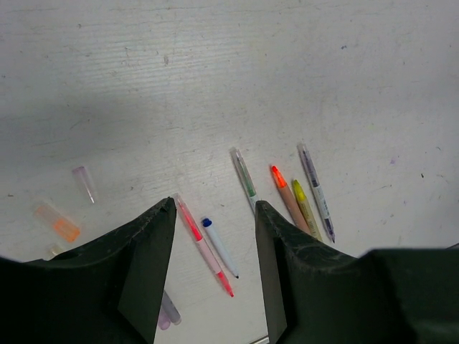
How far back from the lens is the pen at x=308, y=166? It's 32.2 centimetres away.
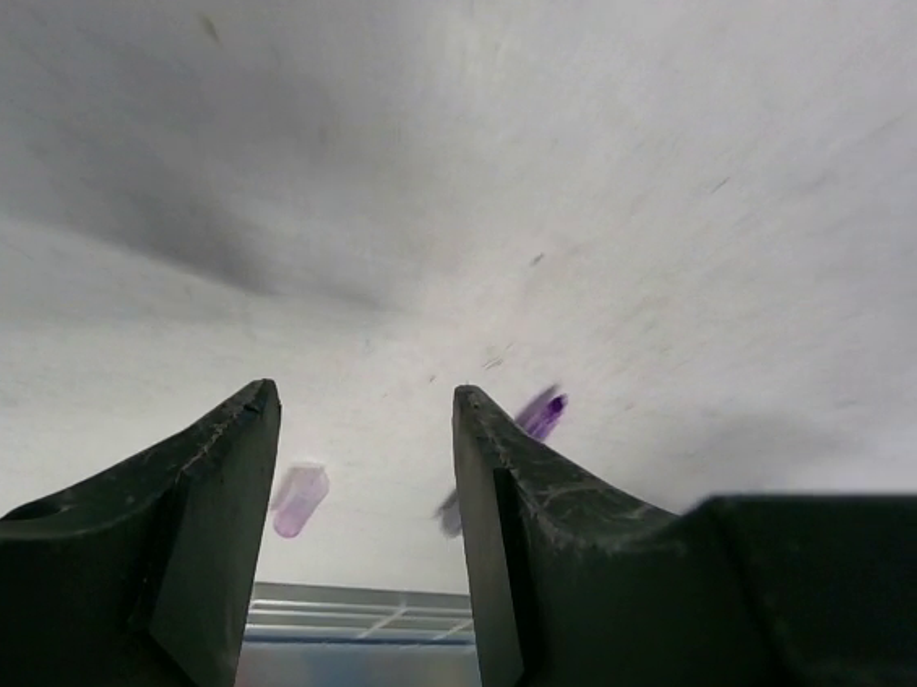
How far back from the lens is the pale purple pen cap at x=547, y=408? It's 22.1 centimetres away.
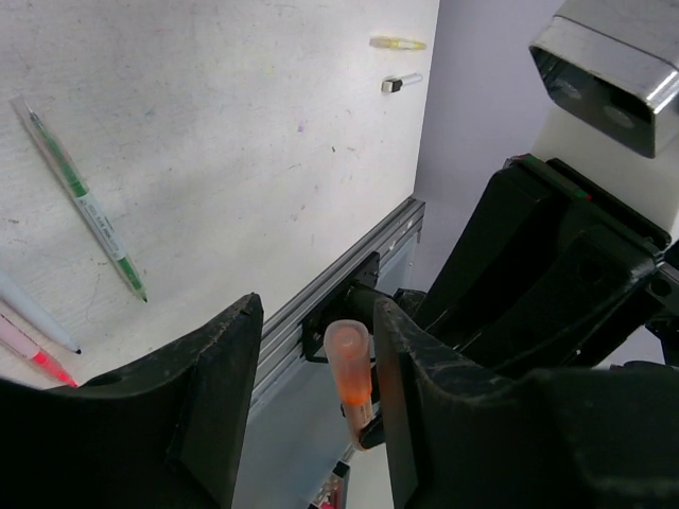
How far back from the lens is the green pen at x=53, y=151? It's 20.7 centimetres away.
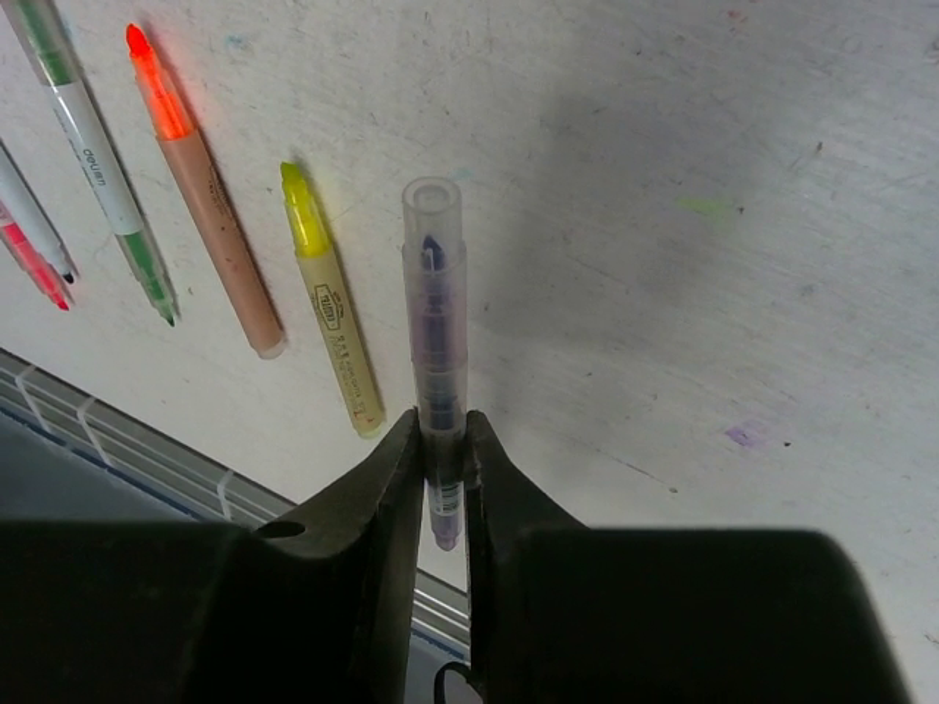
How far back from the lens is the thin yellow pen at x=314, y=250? It's 16.2 centimetres away.
